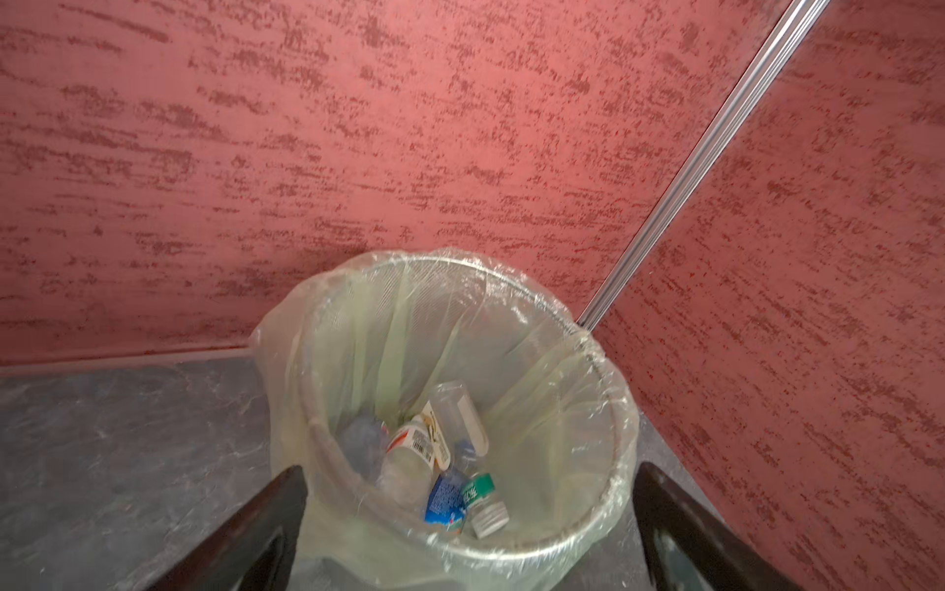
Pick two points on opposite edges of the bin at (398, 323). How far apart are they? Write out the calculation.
Real span ≈ 26.9 cm
Edges: (270, 420), (638, 420)
Span in pixels = 638 - 270 = 368 px
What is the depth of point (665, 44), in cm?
47.7
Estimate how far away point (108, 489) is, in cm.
35.3
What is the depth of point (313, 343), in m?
0.23
